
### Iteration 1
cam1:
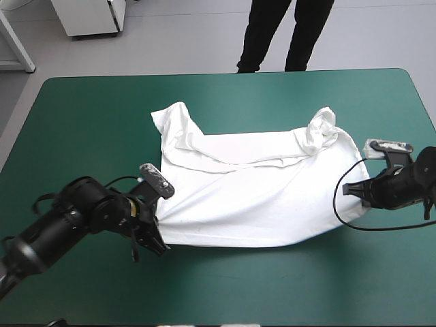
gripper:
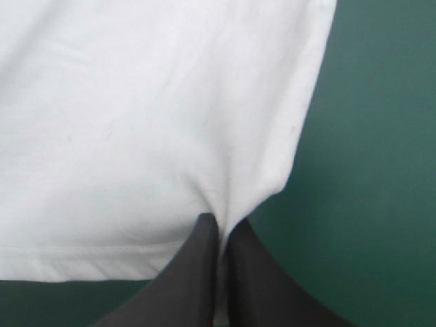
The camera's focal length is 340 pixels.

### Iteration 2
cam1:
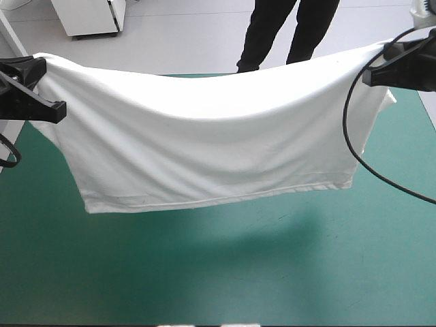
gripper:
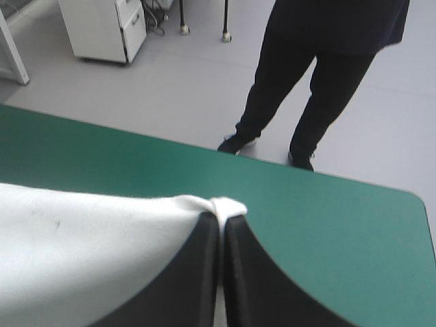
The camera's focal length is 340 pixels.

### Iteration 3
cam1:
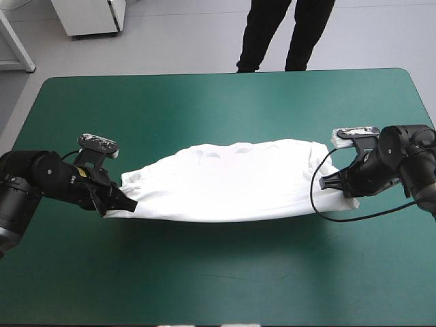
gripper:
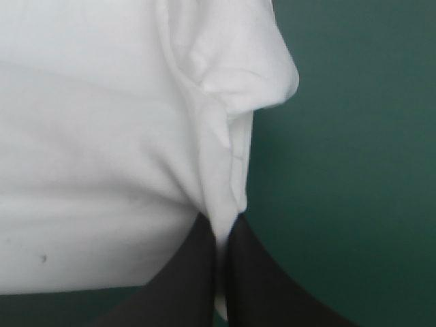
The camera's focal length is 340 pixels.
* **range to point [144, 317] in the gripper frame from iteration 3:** 0.06 meters.
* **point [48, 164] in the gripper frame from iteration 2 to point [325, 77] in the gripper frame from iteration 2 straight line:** 0.87 meters.
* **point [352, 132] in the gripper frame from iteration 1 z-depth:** 0.21 meters.
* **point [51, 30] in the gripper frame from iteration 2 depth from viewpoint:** 2.60 meters.
